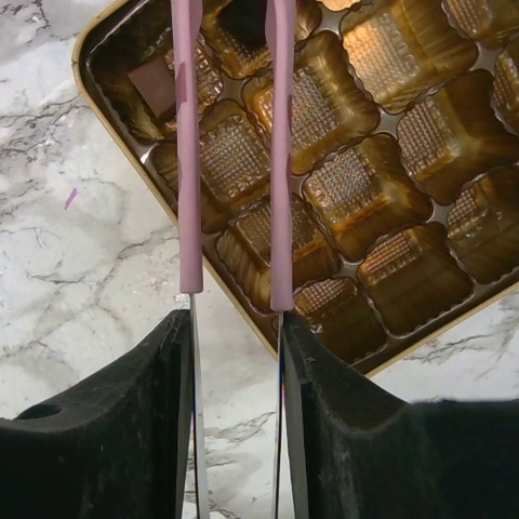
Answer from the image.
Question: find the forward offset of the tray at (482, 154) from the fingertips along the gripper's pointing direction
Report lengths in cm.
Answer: 9.2 centimeters

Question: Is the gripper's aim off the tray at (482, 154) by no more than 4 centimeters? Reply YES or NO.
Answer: NO

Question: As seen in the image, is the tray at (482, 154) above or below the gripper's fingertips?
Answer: above

